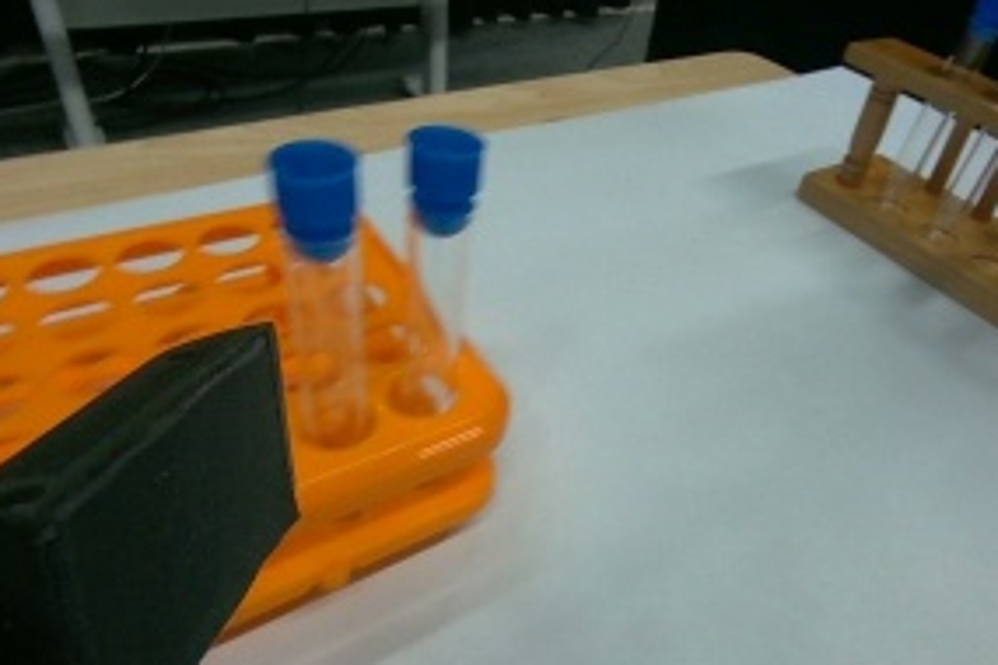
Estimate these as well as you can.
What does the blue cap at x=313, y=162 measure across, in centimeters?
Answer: 1.3
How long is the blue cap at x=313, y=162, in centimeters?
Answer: 2.1
